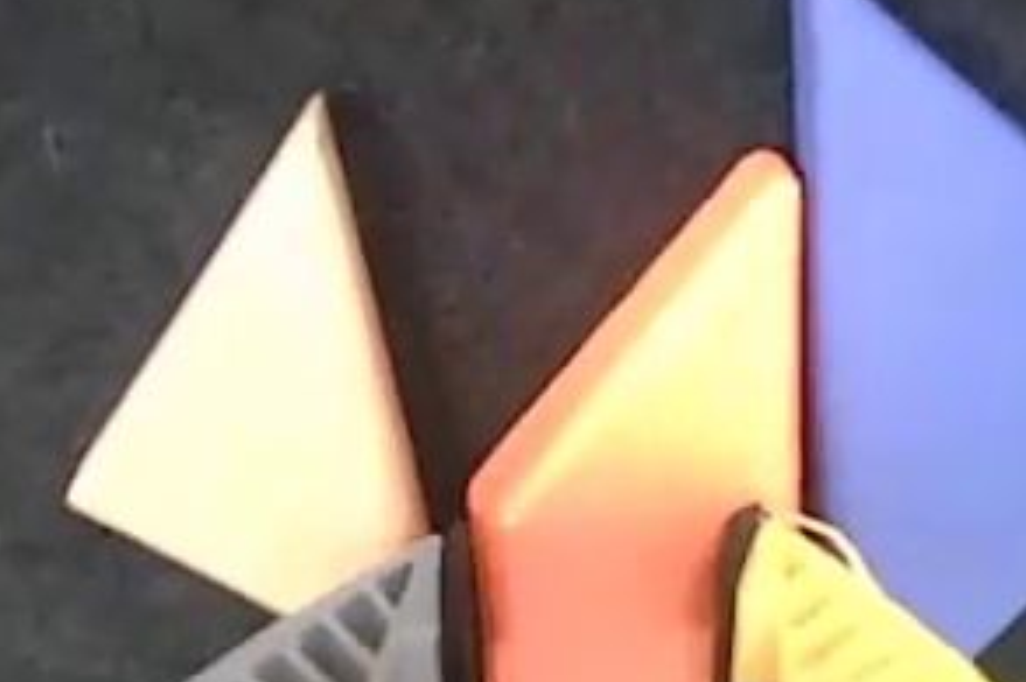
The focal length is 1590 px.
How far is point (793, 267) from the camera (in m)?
0.112
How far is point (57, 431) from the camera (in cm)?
12.1
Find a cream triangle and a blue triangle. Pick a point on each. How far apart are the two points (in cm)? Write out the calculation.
Cream triangle: at (264, 403), depth: about 11.8 cm
Blue triangle: at (985, 351), depth: about 11.3 cm
Offset across the image: about 5.2 cm
Depth offset = 11.8 - 11.3 = 0.5 cm
Total distance = sqrt(offset across the image^2 + depth offset^2) = sqrt(5.2^2 + 0.5^2) = 5.2 cm
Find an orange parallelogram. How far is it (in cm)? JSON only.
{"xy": [635, 477], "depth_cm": 11.4}
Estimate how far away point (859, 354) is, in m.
0.113
